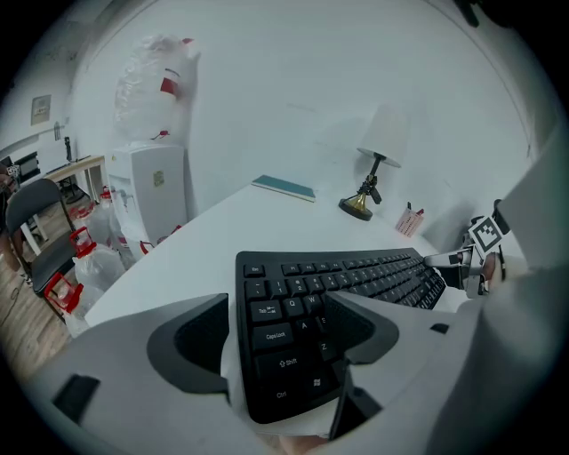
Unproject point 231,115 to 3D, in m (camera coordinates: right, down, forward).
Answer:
(-0.215, -0.458, 0.436)

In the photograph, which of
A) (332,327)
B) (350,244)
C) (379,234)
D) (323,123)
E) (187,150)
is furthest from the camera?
(187,150)

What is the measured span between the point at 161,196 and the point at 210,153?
298 mm

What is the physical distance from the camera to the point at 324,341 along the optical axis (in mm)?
75

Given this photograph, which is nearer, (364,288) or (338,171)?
(364,288)

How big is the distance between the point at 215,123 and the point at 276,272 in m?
0.66

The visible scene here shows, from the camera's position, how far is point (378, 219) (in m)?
0.48

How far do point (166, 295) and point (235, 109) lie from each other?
639 mm

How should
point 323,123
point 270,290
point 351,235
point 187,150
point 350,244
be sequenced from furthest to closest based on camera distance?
point 187,150, point 323,123, point 351,235, point 350,244, point 270,290

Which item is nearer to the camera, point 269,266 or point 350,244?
point 269,266

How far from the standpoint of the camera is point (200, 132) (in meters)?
0.48

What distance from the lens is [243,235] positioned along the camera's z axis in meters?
0.20

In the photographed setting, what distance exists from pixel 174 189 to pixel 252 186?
461mm

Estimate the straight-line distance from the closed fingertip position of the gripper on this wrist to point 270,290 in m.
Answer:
0.02

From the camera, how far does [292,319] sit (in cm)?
8.6

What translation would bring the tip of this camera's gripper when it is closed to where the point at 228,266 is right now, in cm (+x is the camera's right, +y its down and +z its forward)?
(-7.5, -0.7, 4.0)

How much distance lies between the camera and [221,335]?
0.07 meters

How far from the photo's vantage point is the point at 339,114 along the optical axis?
15.24 inches

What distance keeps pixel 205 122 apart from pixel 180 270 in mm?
653

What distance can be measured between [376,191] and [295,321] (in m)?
0.48

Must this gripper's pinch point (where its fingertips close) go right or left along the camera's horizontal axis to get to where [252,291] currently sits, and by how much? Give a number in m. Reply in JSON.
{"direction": "left", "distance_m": 0.031}

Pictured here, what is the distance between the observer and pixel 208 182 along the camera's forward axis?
23.30 inches

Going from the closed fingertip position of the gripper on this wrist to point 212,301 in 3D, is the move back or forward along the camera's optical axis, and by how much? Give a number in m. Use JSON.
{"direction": "back", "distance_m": 0.041}

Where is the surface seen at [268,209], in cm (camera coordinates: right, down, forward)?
(-3.5, -4.1, 30.2)

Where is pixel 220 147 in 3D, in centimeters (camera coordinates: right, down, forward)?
(-28.0, -35.2, 50.4)

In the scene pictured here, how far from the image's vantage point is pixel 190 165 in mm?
558

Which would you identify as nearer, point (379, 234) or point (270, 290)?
point (270, 290)
